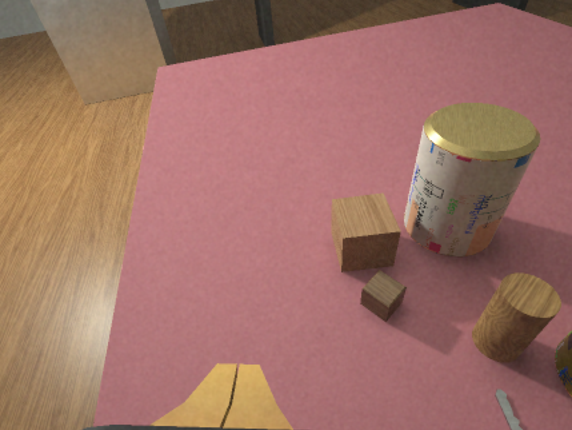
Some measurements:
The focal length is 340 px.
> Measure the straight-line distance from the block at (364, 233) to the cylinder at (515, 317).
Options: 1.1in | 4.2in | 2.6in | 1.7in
4.2in
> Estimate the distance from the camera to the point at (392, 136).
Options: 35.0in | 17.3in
17.3in
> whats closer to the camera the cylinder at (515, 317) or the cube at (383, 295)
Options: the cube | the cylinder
the cylinder
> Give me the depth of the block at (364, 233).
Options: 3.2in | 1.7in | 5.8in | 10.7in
10.7in
